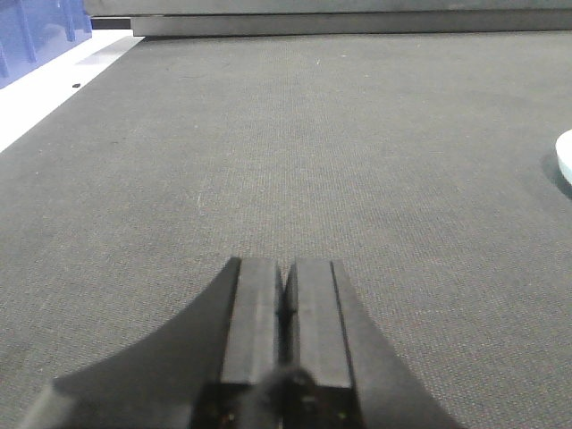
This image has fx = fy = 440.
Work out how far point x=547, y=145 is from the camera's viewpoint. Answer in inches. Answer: Roughly 17.8 in from the viewpoint.
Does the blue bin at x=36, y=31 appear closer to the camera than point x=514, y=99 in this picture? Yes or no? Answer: No.
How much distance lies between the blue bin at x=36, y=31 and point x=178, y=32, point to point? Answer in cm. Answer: About 31.1 cm.
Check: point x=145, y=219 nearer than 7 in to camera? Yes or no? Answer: No.
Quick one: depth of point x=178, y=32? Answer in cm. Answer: Estimated at 100.3 cm.
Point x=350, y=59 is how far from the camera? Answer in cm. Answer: The camera is 76.6 cm from point x=350, y=59.
